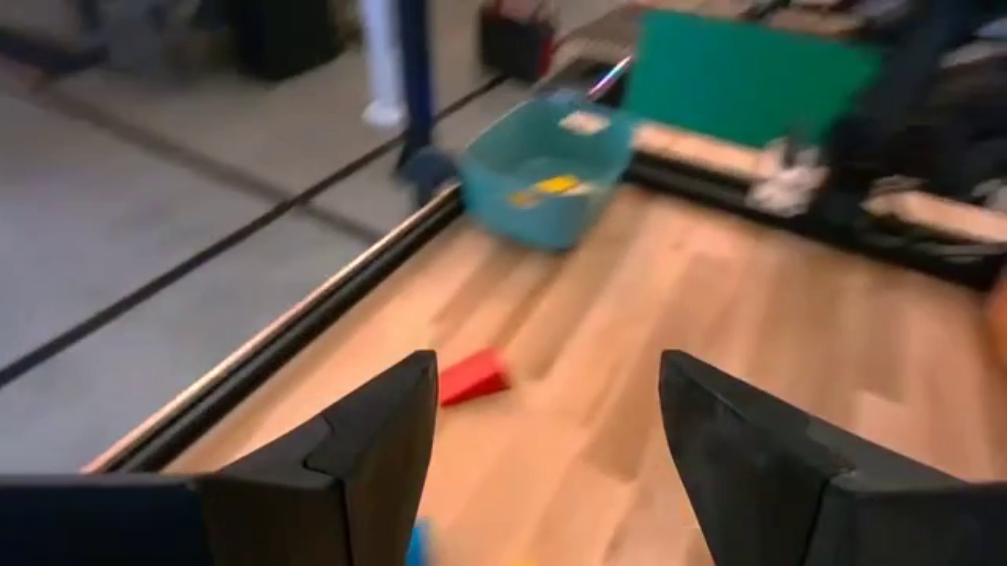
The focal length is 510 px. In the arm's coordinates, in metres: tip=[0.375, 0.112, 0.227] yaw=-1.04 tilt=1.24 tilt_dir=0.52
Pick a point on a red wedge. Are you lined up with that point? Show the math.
Red wedge: at (471, 378)
Where the gripper would land if lowered straight down: below the picture
Error right in the picture ≈ -0.033 m
Error up in the picture ≈ 0.185 m
Picture right, in the arm's axes = (cos(yaw), sin(yaw)) = (cos(-1.04), sin(-1.04)) = (0.506, -0.862)
Picture up, in the arm's axes = (-sin(yaw), cos(yaw)) = (0.862, 0.506)
Move = error right × picture right + error up × picture up = -0.033 × (0.506, -0.862) + 0.185 × (0.862, 0.506) = (0.143, 0.122) m
Target = tip + move = (0.375, 0.112) + (0.143, 0.122) = (0.518, 0.234) m
Distance to move = √(0.143² + 0.122²) = 0.188 m
Lined up (within 0.02 m)? 0.188 ≥ 0.02, so no
